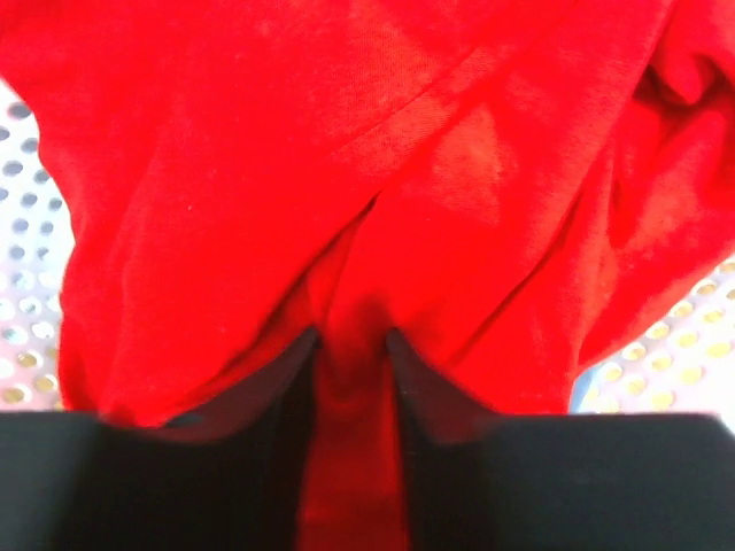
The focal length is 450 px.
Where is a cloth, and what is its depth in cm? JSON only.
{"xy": [494, 178], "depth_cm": 12.8}
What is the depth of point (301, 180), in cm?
12.5
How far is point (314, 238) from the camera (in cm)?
12.9
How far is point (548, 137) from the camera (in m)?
0.122
